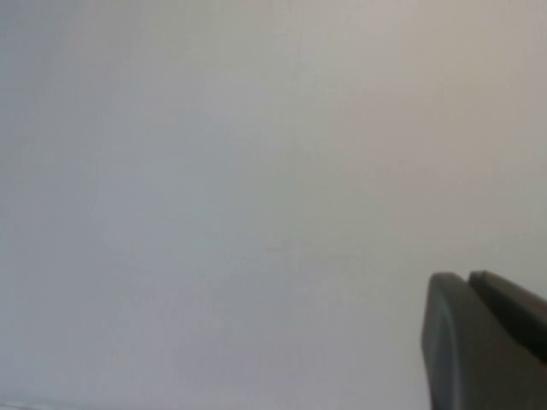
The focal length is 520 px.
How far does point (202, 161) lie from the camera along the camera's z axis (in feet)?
2.283

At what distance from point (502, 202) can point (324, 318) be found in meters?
0.268

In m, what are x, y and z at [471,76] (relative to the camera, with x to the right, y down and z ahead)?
(0.230, -0.162, 0.604)

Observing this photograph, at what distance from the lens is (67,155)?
0.737 m

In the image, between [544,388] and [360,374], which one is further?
[360,374]

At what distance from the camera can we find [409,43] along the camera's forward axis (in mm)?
612

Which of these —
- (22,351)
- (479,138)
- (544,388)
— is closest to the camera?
(544,388)

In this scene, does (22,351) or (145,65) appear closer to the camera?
(145,65)

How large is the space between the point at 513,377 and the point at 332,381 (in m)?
0.671

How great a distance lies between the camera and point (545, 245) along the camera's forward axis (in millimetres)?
619

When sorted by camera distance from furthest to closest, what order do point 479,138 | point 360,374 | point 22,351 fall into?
point 22,351 → point 360,374 → point 479,138

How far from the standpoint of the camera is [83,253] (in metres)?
0.760

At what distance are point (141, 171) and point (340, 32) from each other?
1.050ft

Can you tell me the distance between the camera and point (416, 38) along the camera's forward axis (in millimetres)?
610

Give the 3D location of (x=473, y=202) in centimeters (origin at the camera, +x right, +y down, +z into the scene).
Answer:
(24.3, -1.6, 63.0)

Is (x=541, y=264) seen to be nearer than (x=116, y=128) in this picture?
Yes

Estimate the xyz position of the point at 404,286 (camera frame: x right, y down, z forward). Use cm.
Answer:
(17.1, 9.1, 67.0)

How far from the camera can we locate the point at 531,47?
585mm

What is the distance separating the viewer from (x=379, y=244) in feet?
2.190

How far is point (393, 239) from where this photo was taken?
662 mm

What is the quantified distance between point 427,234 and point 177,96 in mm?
368

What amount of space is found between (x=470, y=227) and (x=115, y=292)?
0.494m

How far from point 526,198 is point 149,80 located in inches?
19.39
